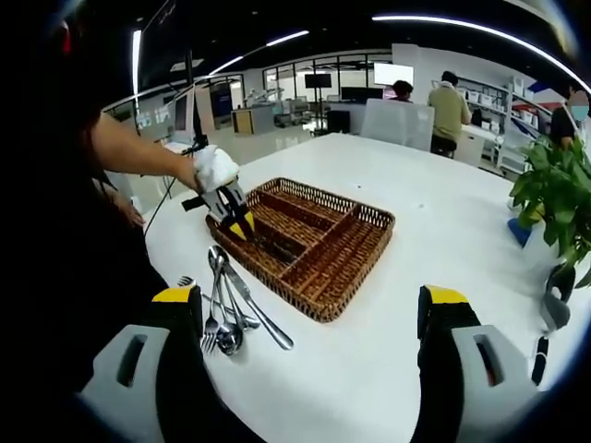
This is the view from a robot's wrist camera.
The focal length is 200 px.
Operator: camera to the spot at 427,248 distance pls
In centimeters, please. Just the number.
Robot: 34.7
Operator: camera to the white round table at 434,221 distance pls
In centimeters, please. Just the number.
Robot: 41.4
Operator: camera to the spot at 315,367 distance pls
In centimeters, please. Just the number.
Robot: 19.1
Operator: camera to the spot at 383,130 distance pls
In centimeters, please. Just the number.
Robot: 105.1
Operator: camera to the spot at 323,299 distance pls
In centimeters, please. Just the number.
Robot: 28.2
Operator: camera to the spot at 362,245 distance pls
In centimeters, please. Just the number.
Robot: 37.1
